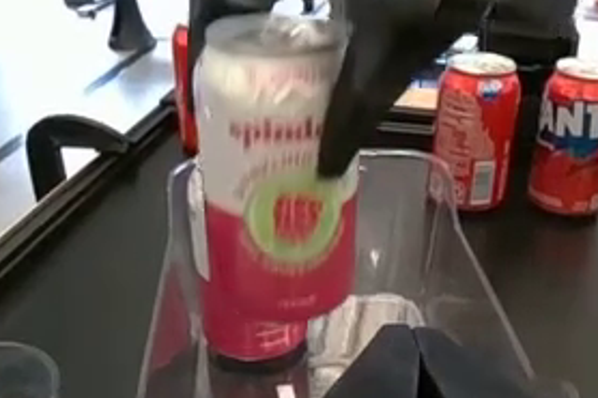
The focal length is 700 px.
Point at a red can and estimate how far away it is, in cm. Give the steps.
Pixel: (588, 93)
Opposite edges: (560, 214), (593, 63)
Apparent span = √((593 − 560)² + (214 − 63)²) = 155 px
Real span ≈ 12.6 cm
Depth = focal length × real span ÷ apparent span = 700 × 12.6 ÷ 155 = 56.9 cm
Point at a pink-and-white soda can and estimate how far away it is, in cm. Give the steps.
Pixel: (278, 211)
Opposite edges: (266, 16), (290, 318)
Apparent span = √((290 − 266)² + (318 − 16)²) = 303 px
Real span ≈ 13.0 cm
Depth = focal length × real span ÷ apparent span = 700 × 13.0 ÷ 303 = 30.0 cm
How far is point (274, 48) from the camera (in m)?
0.267
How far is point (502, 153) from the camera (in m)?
0.576
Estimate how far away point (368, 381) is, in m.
0.084
